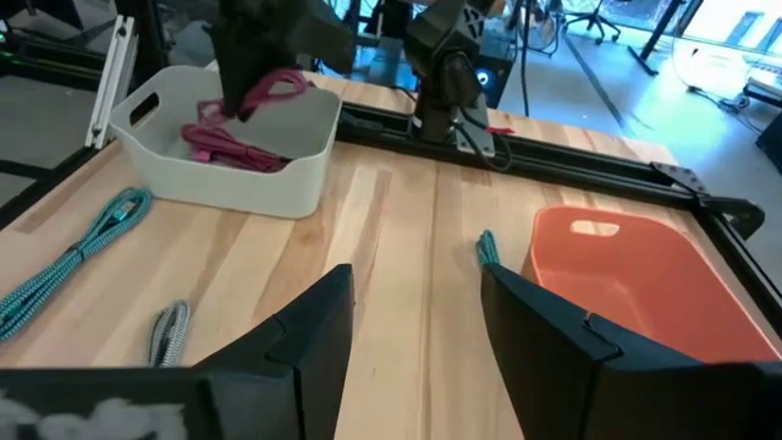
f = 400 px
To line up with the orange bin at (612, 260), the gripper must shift right.
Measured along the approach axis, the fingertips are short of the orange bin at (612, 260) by 25.3 centimeters.
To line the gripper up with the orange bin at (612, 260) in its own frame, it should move 20.8 centimeters right and 12.1 centimeters down.
